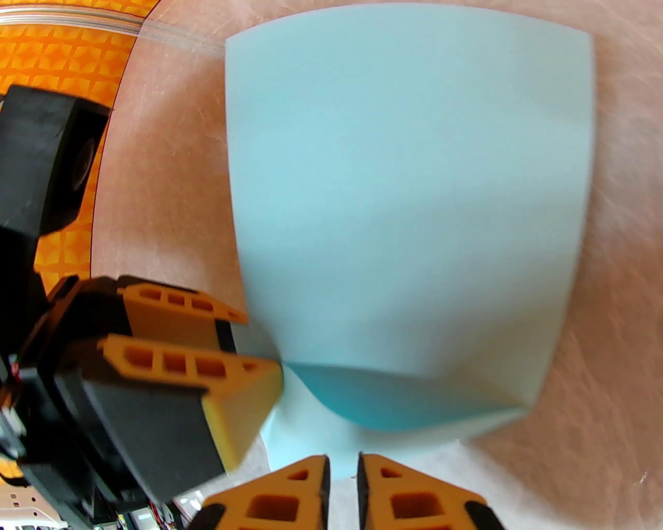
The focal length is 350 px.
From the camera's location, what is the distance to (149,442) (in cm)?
8.4

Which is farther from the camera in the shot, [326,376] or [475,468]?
[326,376]

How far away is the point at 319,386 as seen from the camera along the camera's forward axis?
0.119 metres

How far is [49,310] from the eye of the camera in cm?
10.1

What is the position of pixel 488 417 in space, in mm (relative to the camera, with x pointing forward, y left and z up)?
(90, -45, -39)

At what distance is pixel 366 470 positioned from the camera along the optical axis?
0.077 meters

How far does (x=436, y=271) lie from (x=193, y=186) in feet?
0.576

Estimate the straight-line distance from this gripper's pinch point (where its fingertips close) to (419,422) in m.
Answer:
0.027

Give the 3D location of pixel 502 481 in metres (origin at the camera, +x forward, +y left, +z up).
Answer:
(0.089, -0.054, -0.064)

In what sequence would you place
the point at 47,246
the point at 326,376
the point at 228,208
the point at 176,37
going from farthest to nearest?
the point at 47,246
the point at 176,37
the point at 228,208
the point at 326,376

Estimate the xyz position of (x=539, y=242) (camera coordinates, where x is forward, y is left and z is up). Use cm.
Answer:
(8.1, -5.5, 1.1)

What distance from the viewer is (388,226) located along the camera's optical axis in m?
0.103

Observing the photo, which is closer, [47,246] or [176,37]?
[176,37]

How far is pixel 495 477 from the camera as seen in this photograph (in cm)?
9.0

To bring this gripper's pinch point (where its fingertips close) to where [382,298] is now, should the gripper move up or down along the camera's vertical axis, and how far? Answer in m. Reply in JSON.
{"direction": "up", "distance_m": 0.044}

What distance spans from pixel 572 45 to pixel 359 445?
0.496 feet

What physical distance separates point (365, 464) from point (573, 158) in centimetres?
9.9

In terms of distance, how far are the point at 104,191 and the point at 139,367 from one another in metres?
0.468

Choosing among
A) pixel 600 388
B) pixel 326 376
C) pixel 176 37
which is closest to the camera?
pixel 600 388

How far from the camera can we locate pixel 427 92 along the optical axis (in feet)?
0.296

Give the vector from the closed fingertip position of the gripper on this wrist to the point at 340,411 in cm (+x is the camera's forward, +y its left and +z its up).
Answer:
(2.4, 0.1, 0.5)

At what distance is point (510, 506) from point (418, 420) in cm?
4.8

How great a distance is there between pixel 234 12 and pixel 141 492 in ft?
0.976

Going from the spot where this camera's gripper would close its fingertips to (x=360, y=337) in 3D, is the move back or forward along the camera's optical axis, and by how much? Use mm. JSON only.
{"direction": "forward", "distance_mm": 22}

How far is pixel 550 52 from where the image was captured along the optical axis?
0.069 m

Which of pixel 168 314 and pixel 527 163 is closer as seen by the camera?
pixel 527 163

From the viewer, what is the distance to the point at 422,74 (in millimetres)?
90
